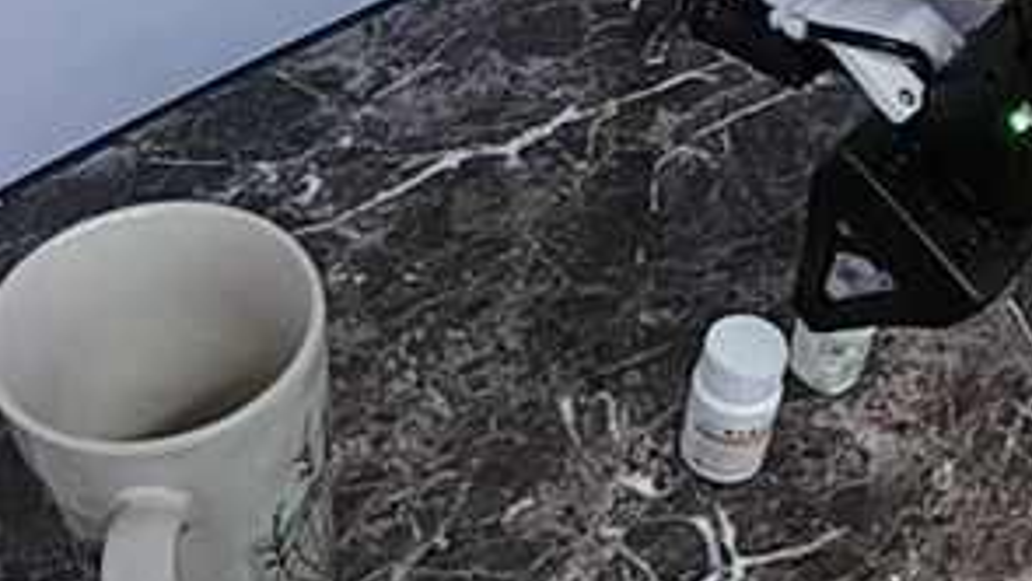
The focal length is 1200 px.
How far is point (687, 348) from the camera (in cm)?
48.4
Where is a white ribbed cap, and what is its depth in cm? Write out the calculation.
Pixel: (743, 351)
Opposite edges: (732, 404), (754, 315)
Size in pixels = √((754 − 732)² + (404 − 315)²) = 92 px
Actual size ≈ 3.2 cm
Depth = focal length × actual size ÷ size in pixels = 1200 × 3.2 ÷ 92 = 41.7 cm
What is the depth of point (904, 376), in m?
0.468
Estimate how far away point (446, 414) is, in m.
0.462
